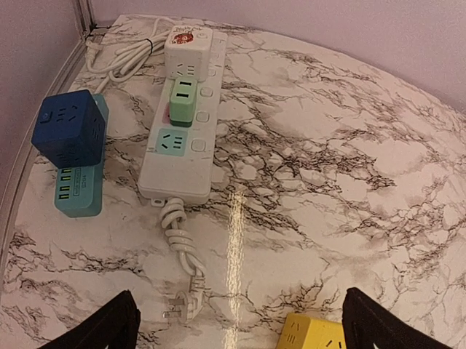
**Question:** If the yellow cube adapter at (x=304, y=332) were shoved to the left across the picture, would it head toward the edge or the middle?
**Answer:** the middle

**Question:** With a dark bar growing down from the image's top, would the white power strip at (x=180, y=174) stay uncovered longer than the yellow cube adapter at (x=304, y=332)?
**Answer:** no

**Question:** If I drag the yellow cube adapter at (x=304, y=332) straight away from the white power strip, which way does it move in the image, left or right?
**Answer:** right

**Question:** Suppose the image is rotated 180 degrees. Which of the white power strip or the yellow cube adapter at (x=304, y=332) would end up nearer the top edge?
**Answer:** the yellow cube adapter

